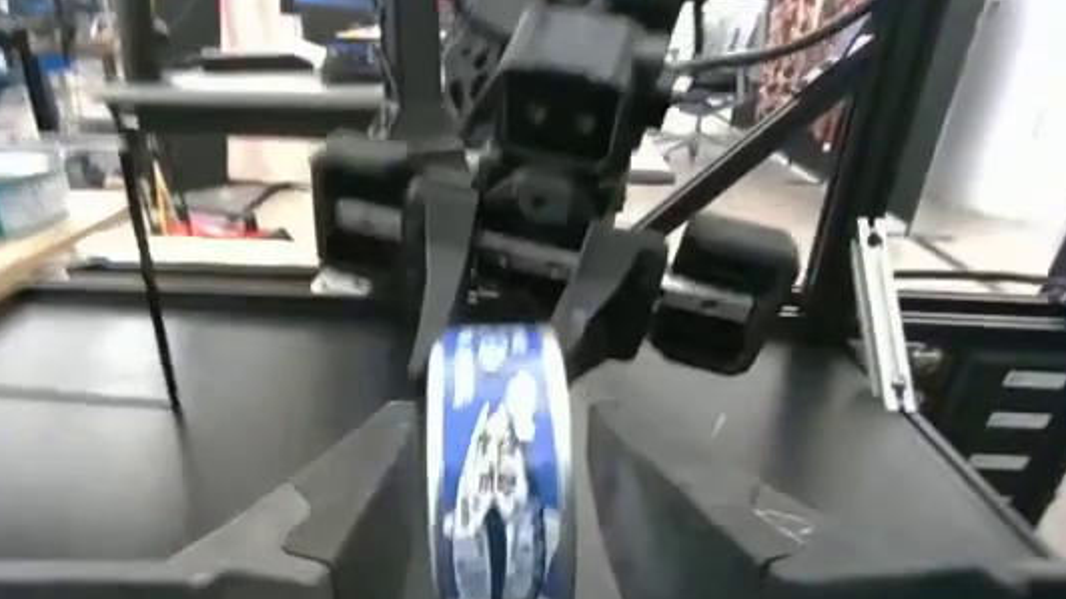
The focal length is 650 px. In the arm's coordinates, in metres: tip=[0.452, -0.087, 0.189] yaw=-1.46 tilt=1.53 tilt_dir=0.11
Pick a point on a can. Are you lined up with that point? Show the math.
Can: pixel (497, 473)
Spot straight below the gripper: (504, 427)
Offset right in the image ≈ -0.001 m
Offset up in the image ≈ -0.005 m
Image right, in the arm's axes = (cos(yaw), sin(yaw)) = (cos(-1.46), sin(-1.46)) = (0.111, -0.994)
Image up, in the arm's axes = (-sin(yaw), cos(yaw)) = (0.994, 0.111)
Move = offset right × image right + offset up × image up = -0.001 × (0.111, -0.994) + (-0.005) × (0.994, 0.111) = (-0.005, 0.000) m
Target = tip + move = (0.452, -0.087) + (-0.005, 0.000) = (0.447, -0.087) m
Length of the move = √((-0.005)² + 0.000²) = 0.005 m
Lined up (within 0.02 m)? 0.005 < 0.02, so yes
